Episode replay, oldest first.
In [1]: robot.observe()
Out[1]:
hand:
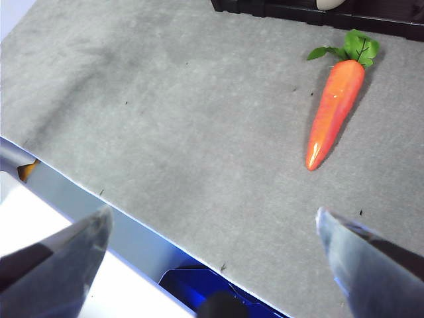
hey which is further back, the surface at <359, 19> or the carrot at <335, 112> The surface at <359, 19>
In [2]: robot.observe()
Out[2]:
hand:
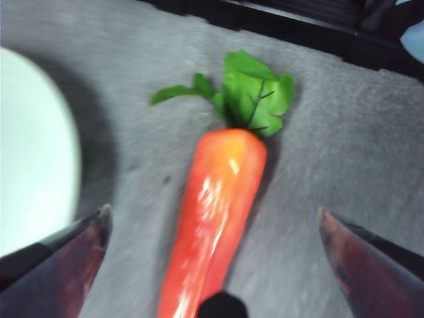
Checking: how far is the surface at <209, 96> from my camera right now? 17.6 cm
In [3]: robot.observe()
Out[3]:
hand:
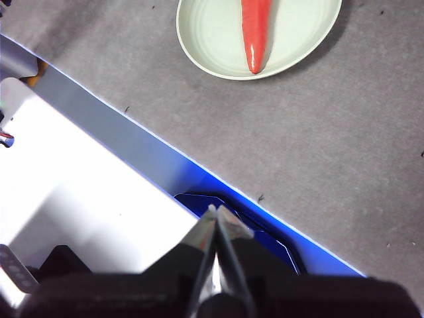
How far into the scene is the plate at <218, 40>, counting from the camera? 38.9 cm
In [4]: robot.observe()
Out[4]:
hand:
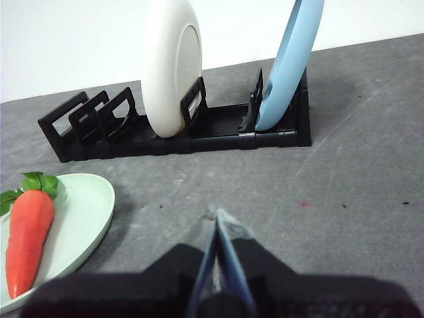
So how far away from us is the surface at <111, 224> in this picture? 33.9 cm
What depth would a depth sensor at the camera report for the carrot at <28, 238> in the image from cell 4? 30.2 cm
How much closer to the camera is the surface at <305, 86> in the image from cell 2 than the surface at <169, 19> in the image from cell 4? 15.1 cm
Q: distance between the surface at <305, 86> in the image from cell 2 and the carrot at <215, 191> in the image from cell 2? 9.8 cm
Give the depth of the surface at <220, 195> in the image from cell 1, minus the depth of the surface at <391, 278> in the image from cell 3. 10.7 cm
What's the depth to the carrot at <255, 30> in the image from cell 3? 34.4 cm
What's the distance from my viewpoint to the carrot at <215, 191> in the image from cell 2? 15.1 cm
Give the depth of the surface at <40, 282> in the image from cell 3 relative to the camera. 39.3 cm
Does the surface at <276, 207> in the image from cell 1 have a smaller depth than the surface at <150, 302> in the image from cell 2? Nope
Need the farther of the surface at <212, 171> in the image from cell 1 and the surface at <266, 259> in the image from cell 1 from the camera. The surface at <212, 171> in the image from cell 1
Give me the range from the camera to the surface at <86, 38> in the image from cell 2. 21.9 cm
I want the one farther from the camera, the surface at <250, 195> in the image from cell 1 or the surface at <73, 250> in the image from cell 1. The surface at <250, 195> in the image from cell 1
